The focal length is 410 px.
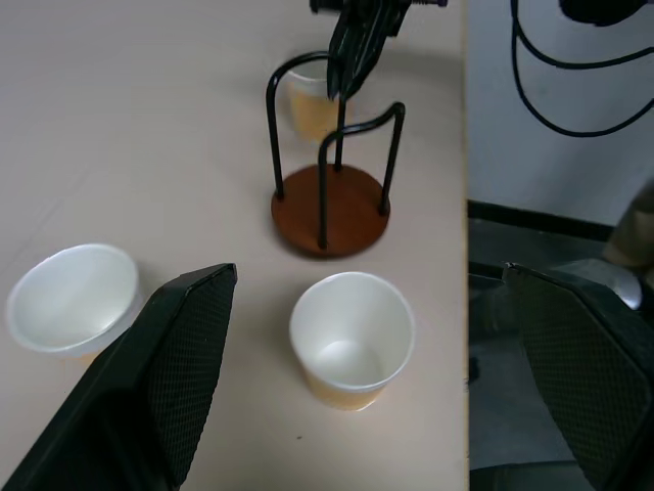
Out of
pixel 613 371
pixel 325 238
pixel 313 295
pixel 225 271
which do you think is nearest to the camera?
pixel 613 371

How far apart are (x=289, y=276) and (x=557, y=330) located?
27.9 centimetres

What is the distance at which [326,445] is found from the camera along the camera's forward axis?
277 mm

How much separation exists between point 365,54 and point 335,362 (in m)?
0.227

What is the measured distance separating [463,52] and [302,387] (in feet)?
1.537

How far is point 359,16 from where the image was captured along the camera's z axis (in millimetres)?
279

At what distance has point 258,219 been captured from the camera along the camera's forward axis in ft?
1.243

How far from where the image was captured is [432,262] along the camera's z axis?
14.14 inches

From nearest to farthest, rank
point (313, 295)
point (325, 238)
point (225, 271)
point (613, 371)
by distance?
point (613, 371) < point (225, 271) < point (313, 295) < point (325, 238)

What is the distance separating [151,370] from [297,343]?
20.4 cm

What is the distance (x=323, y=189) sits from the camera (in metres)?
0.318

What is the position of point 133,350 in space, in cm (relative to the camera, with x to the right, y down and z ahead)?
(-3.0, 1.6, 6.2)

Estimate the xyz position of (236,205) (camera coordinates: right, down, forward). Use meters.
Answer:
(-0.087, -0.041, 0.389)

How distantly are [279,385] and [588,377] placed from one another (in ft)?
0.838

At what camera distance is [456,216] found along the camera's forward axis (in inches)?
15.31

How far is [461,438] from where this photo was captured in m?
0.282

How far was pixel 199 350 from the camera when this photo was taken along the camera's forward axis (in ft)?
0.254

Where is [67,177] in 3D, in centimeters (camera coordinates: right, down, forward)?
(-27.2, -7.3, 41.8)

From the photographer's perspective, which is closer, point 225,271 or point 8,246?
point 225,271

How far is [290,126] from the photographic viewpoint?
449 mm

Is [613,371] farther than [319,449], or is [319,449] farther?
[319,449]

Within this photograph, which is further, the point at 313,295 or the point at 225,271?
the point at 313,295

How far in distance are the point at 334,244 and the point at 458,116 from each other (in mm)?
245
